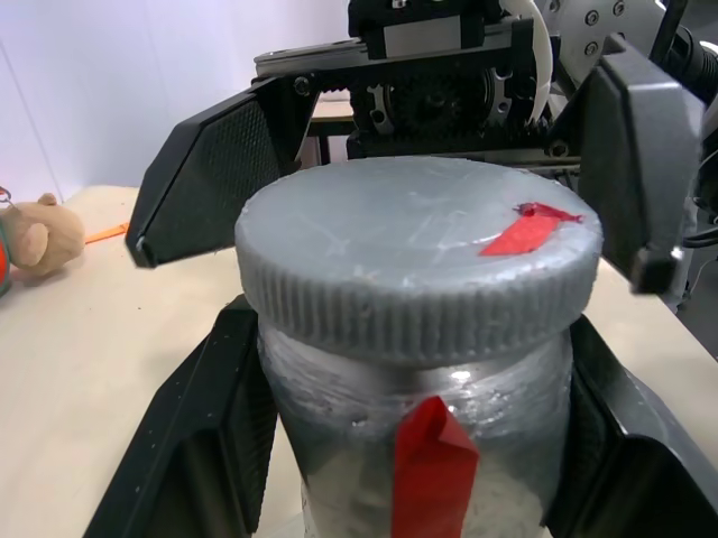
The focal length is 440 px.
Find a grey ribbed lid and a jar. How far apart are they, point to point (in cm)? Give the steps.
Grey ribbed lid: at (399, 243), depth ≈ 5.7 cm
Jar: at (344, 367), depth ≈ 5.7 cm
Offset in the image plane ≈ 1.7 cm
Depth offset = 5.7 − 5.7 = 0.0 cm
Distance = √(offset in the image plane² + depth offset²) = √(1.7² + 0.0²) = 1.7 cm
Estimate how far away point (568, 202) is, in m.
0.065
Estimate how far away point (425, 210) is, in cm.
6.3
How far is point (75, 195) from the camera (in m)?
0.665
